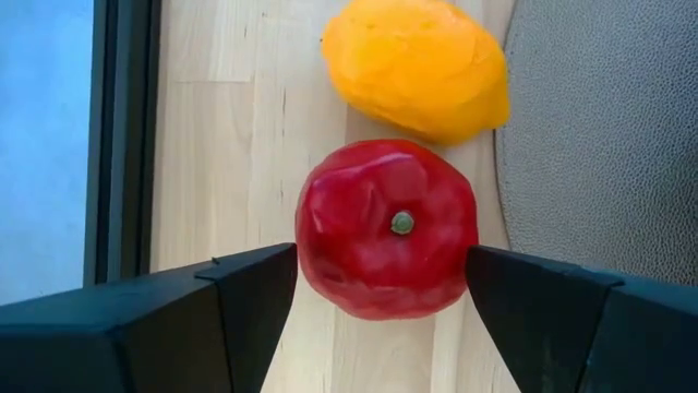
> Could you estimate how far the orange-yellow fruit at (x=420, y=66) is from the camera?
approx. 5 in
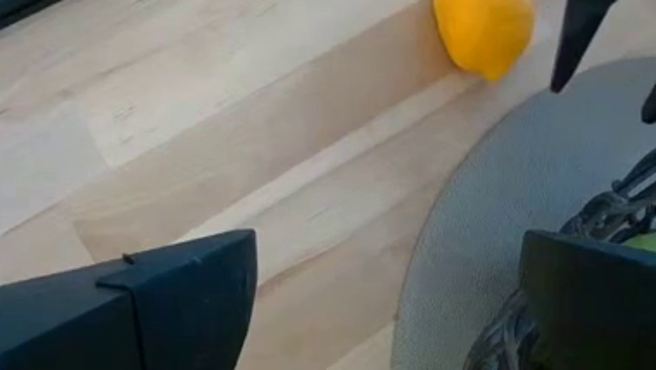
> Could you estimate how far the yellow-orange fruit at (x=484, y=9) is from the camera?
approx. 11 in
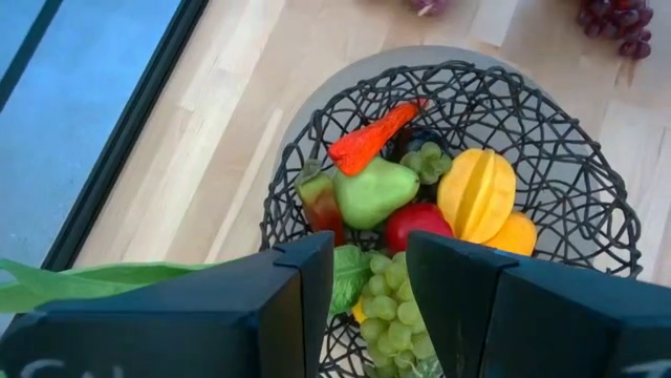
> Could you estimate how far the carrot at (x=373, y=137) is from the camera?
approx. 13 in
